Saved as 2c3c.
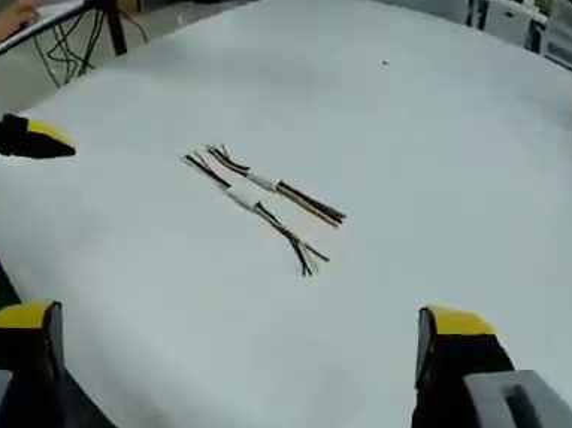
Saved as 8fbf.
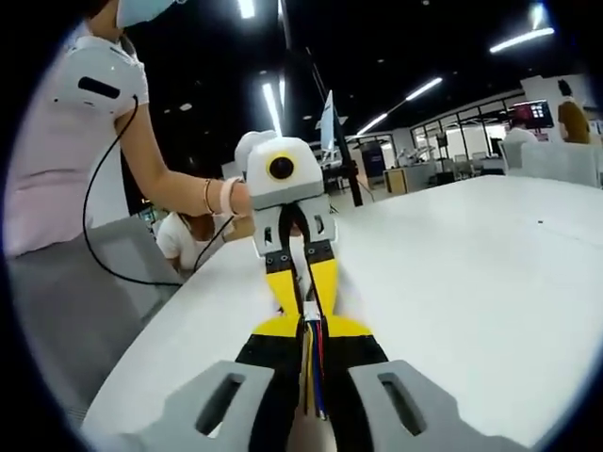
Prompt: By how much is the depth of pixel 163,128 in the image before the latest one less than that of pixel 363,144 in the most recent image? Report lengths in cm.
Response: 448.1 cm.

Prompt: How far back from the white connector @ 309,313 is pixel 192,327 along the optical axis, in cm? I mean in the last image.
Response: 4.4 cm.

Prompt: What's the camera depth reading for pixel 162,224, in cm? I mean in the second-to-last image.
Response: 25.6 cm.

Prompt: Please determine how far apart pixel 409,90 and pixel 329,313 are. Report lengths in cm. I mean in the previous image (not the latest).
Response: 36.6 cm.

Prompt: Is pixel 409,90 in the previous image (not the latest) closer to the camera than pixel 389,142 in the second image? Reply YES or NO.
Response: YES.

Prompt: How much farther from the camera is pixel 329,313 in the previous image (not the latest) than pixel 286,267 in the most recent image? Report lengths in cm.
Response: 6.1 cm.

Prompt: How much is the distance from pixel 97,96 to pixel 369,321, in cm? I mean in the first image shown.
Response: 49.7 cm.

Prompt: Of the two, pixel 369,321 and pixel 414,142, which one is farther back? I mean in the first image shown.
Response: Pixel 414,142.

